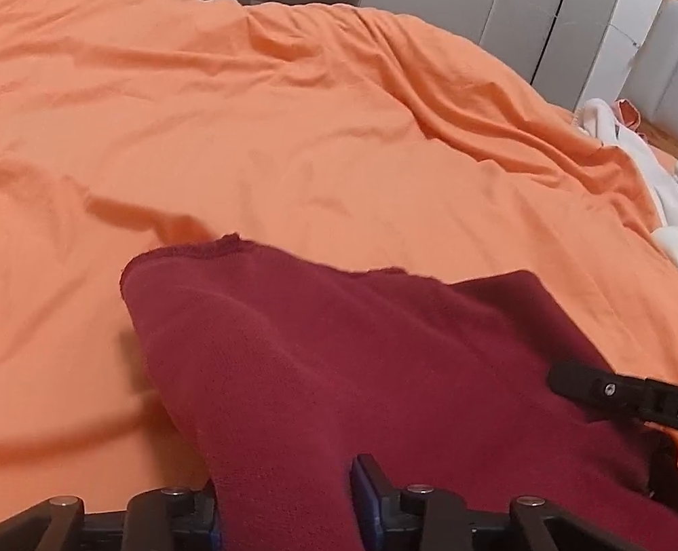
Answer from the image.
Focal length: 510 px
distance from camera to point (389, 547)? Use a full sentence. By my estimate, point (389, 547) is 9.5 centimetres from the camera.
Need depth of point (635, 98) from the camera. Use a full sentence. Relative to the camera, point (635, 98) sits at a depth of 131.2 centimetres.
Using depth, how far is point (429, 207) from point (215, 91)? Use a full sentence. Between point (429, 207) and point (215, 91), the distance is 32.4 centimetres.
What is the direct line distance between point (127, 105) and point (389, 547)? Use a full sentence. The actual distance between point (127, 105) and point (389, 547) is close to 54.6 centimetres.
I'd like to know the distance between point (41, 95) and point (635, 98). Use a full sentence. Going straight from point (41, 95) to point (635, 98) covers 153.9 centimetres.
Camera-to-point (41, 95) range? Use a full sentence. The range from the camera to point (41, 95) is 50.1 centimetres.
